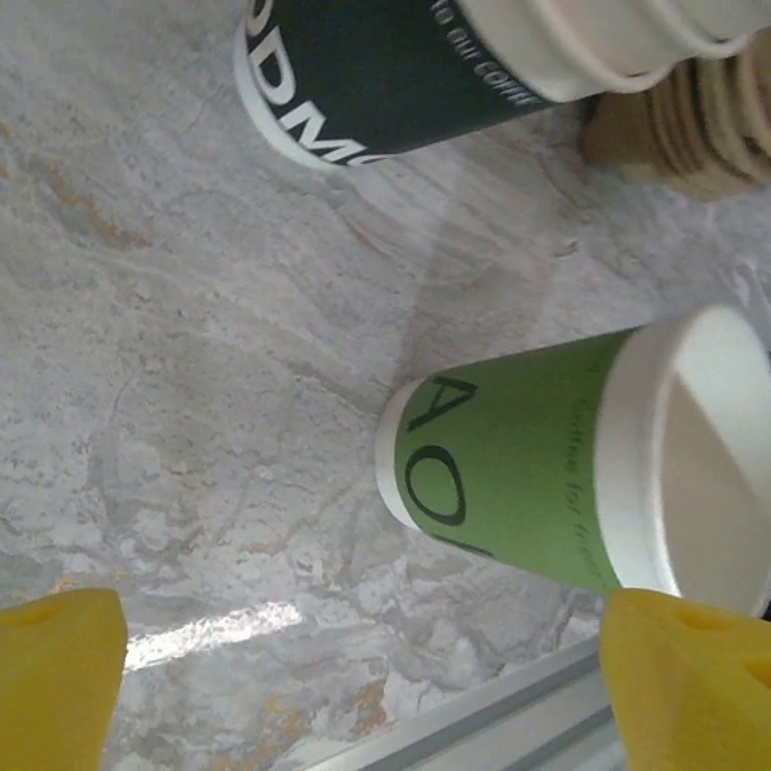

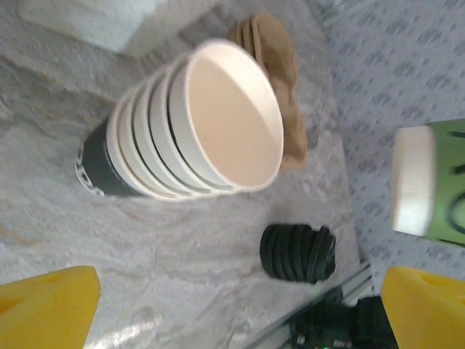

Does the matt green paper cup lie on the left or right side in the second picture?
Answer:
right
